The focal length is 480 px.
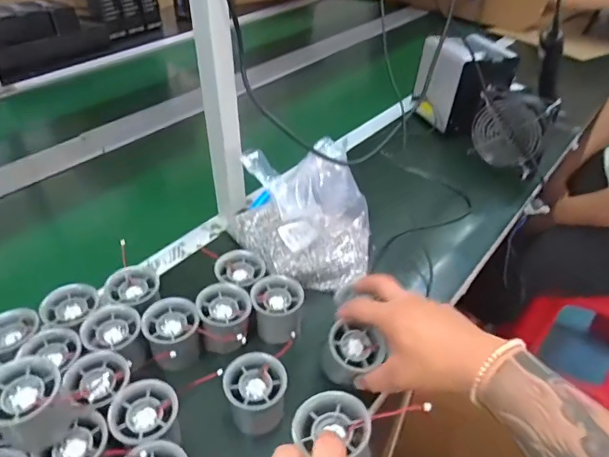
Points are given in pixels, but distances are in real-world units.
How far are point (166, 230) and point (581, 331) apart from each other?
1458 mm

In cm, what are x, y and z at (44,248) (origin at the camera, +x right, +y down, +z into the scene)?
(-65.1, 5.1, 120.3)

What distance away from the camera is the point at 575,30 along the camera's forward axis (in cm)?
153.8

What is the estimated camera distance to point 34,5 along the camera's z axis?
3.828 feet

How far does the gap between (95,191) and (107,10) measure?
492 mm

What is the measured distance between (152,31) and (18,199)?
600mm

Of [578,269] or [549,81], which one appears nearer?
[549,81]

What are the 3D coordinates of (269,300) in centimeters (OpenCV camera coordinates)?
(-3.9, 7.8, 52.5)

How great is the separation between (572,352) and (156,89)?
5.144ft

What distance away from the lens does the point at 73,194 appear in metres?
1.247

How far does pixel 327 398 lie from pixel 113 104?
122.2cm

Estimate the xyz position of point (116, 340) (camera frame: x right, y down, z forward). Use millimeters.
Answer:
(-187, 111, 478)

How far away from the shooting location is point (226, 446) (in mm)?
472

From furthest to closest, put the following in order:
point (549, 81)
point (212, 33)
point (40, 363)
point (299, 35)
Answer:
1. point (299, 35)
2. point (549, 81)
3. point (212, 33)
4. point (40, 363)

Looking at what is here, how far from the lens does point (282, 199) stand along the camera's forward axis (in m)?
0.591

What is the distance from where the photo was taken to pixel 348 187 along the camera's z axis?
614 millimetres

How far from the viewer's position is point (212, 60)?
54.3 centimetres

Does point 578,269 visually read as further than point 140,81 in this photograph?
No

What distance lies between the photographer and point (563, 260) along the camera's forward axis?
3.486 feet

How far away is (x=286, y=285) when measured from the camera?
0.534 m

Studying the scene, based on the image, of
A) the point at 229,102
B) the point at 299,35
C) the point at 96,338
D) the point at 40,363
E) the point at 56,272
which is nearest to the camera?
the point at 40,363

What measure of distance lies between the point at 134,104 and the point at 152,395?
3.743 ft

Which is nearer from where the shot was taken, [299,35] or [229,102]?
[229,102]
